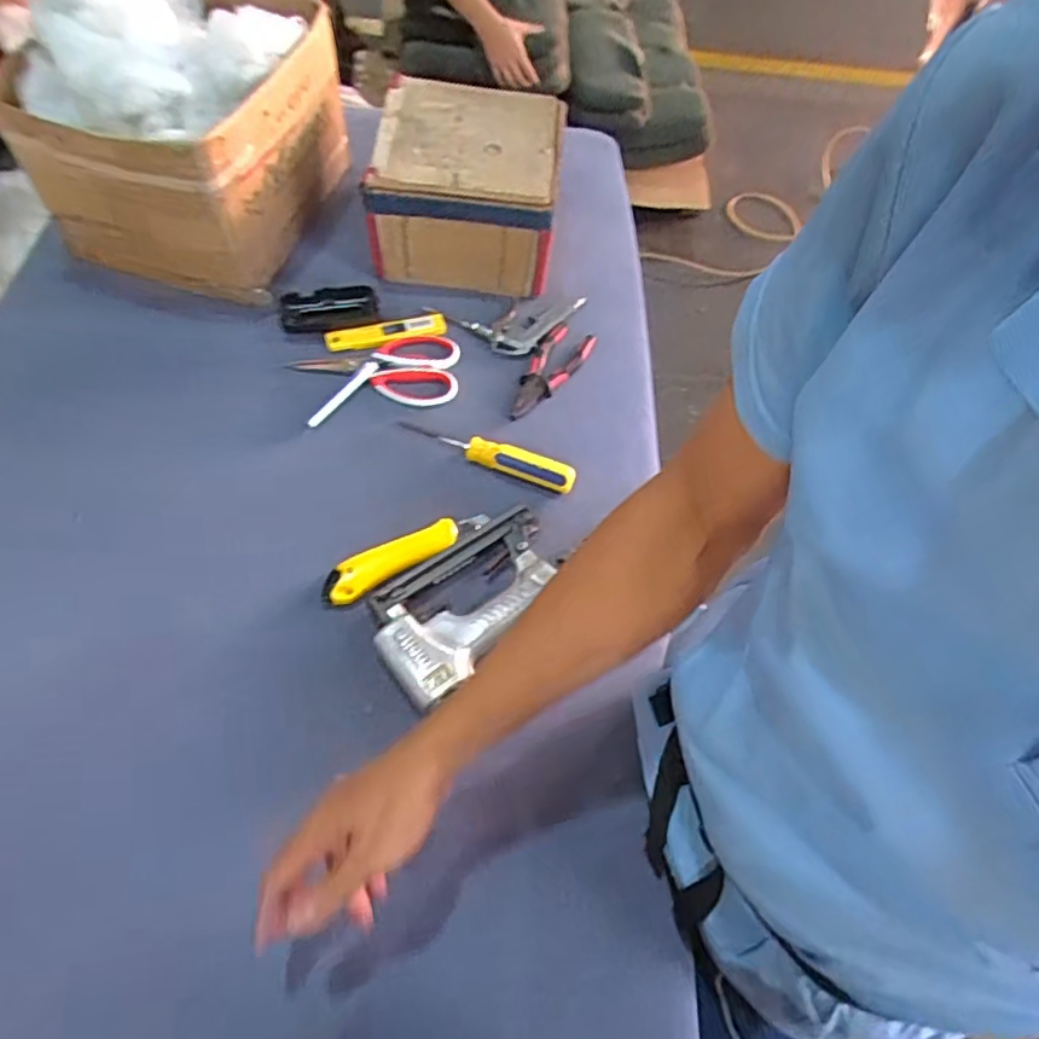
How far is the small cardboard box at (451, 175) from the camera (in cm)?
83.5
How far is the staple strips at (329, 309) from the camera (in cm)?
79.6
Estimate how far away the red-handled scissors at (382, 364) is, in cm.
75.5
